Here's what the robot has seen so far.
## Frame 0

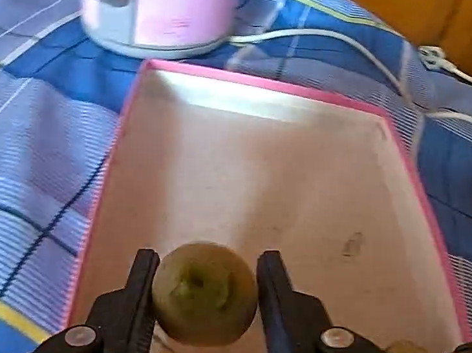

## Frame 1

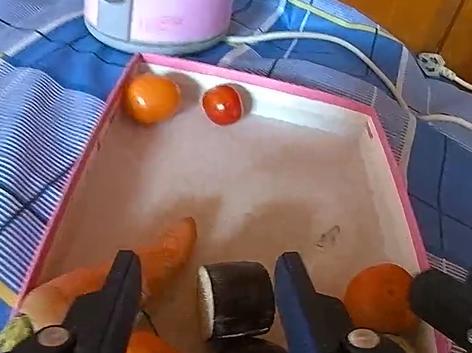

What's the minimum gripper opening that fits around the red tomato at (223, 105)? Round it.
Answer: 0.03 m
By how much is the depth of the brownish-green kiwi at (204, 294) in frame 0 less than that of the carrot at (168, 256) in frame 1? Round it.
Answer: 0.08 m
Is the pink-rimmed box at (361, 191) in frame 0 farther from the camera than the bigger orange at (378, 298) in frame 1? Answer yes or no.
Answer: yes
